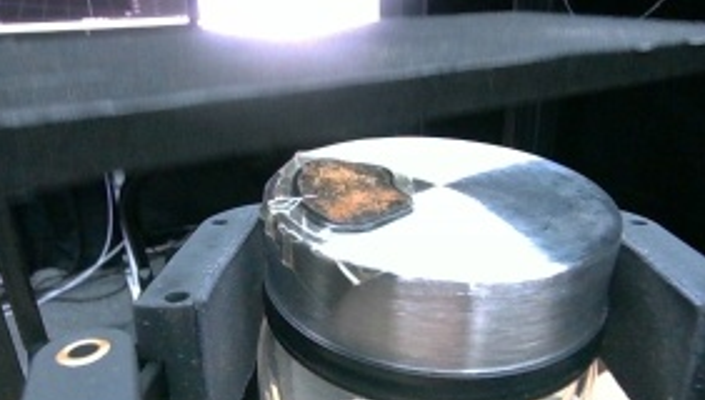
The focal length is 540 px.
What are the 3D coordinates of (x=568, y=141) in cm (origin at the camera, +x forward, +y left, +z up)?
(143.4, -57.7, 15.6)

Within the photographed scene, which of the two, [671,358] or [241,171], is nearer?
[671,358]

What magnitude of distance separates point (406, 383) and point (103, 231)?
217.1cm

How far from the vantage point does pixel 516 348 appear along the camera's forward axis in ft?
0.229

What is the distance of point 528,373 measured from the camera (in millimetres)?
71

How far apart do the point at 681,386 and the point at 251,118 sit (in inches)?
5.07

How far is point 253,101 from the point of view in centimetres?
16.3

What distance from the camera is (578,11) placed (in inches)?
52.58

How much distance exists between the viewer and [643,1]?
3.919ft

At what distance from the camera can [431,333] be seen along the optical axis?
0.224ft

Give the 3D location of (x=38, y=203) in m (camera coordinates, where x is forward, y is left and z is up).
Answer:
(1.939, 1.106, -0.014)

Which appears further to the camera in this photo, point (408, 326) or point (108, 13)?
point (108, 13)

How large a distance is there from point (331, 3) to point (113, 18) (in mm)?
744

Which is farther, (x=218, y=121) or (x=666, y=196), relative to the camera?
(x=666, y=196)

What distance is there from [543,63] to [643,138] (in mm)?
1198

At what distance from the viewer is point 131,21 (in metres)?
1.808

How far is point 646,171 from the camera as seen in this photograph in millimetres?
1252

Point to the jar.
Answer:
[438, 251]
